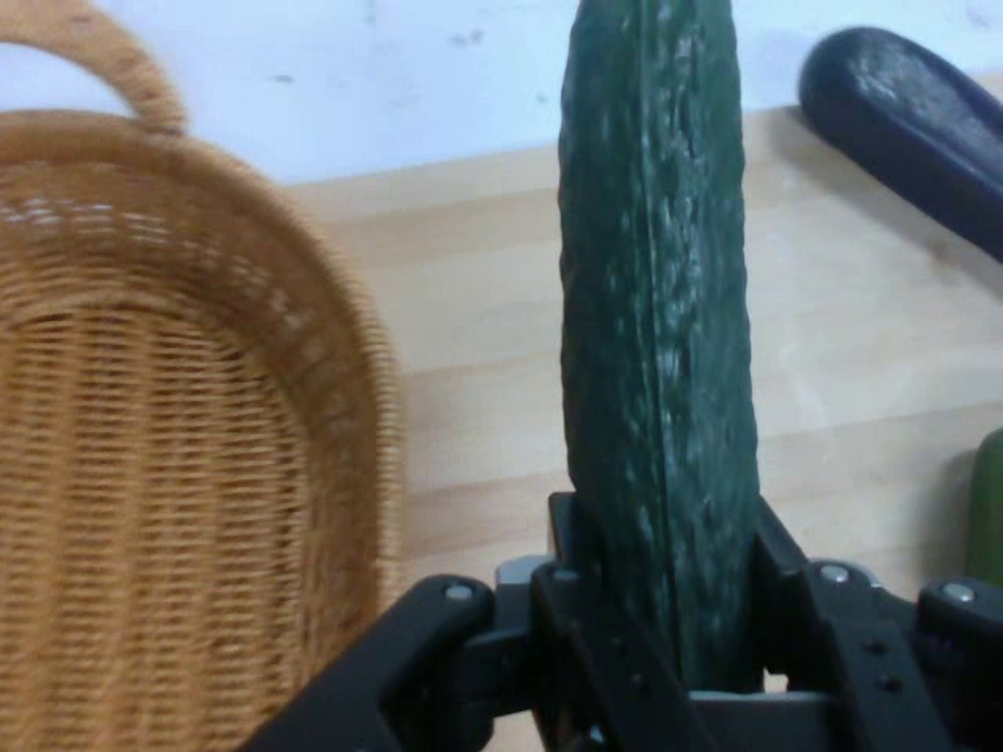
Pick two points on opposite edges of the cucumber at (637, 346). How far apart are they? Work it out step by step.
Real size ≈ 3.1 cm
Endpoints: (562, 350), (750, 341)
Size in pixels = sqrt((750 - 562)^2 + (350 - 341)^2) = 188 px
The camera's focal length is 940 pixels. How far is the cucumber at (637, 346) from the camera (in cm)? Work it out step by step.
Distance = focal length * real size / size in pixels = 940 * 3.1 / 188 = 15.5 cm
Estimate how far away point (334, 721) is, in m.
0.102
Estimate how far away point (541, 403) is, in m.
0.369
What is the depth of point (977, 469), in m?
0.356
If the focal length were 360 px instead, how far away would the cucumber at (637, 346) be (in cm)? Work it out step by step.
Distance = focal length * real size / size in pixels = 360 * 3.1 / 188 = 5.9 cm
